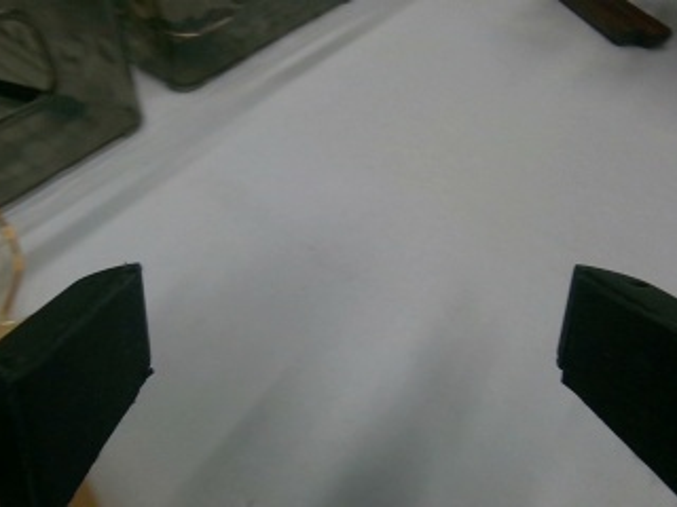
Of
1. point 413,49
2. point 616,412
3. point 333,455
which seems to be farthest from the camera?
point 413,49

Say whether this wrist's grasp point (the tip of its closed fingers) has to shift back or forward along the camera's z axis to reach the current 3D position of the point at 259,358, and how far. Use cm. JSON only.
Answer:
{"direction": "forward", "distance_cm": 2.7}

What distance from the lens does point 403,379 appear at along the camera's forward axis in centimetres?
14.2

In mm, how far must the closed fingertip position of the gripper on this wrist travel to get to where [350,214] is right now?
71

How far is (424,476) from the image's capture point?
0.411 feet

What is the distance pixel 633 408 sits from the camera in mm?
75

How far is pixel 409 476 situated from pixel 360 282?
6.4 cm

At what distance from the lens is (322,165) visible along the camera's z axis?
0.196 m

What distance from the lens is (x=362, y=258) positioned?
0.169 metres

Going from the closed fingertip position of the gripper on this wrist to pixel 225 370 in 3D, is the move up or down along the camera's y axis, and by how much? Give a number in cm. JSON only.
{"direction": "down", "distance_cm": 2.8}

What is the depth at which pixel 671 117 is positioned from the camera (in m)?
0.246

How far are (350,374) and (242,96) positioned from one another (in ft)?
0.484

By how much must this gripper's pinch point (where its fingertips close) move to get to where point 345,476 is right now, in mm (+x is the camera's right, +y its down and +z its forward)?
(-1, 52, 9)

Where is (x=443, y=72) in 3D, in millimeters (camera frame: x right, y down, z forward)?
(56, -98, 251)

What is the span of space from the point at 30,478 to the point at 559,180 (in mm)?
212

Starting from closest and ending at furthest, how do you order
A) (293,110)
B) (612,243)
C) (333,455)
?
(333,455) < (612,243) < (293,110)

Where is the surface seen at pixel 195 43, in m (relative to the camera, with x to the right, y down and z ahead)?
(-0.065, -0.095, 0.204)

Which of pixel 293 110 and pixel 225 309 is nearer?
pixel 225 309

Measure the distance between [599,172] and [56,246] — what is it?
228mm

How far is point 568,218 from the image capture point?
0.193 m

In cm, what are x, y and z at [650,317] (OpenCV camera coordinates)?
(4.6, 1.0, 7.1)

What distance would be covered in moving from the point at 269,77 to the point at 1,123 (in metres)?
0.125

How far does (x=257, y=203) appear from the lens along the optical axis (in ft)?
0.588

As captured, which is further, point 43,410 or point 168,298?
point 168,298

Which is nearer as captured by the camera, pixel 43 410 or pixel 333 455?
pixel 43 410

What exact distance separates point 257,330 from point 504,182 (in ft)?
0.411

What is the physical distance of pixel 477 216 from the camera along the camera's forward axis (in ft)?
0.617
